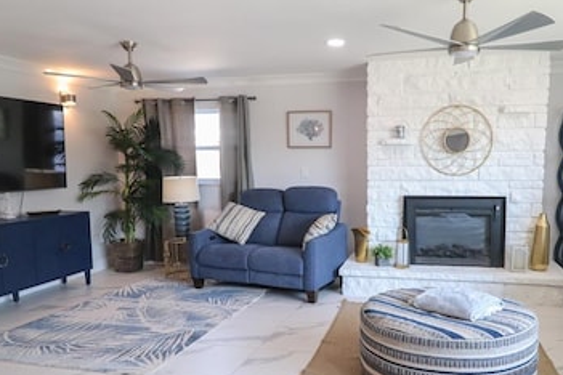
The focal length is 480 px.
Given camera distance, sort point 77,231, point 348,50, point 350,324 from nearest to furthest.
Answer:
1. point 350,324
2. point 348,50
3. point 77,231

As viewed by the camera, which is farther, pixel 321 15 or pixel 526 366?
pixel 321 15

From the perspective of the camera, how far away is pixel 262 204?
5.42 metres

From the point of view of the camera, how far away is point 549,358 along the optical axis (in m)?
2.96

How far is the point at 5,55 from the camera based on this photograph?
15.9 ft

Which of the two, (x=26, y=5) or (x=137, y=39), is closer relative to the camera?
(x=26, y=5)

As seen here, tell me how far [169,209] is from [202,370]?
3.26 m

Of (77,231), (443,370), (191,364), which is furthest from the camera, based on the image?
(77,231)

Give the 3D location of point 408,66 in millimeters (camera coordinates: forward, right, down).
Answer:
(4630, 1227, -1146)

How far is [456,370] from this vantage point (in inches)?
90.6

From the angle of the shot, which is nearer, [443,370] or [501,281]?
[443,370]

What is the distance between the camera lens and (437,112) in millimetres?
4573

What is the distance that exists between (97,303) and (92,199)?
1.84 m

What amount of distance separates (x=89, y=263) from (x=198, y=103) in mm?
2288

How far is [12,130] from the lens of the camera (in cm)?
482

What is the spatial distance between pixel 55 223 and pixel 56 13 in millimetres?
2212

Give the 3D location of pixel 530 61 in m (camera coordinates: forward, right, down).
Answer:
(4.32, 2.28, -1.14)

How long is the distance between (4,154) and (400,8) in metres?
3.78

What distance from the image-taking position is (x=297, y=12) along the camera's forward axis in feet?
11.0

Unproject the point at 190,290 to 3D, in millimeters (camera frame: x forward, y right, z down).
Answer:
(4904, -905, 1057)

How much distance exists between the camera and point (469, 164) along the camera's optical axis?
177 inches

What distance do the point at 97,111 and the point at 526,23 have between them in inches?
196

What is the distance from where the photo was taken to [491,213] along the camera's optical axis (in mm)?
4453
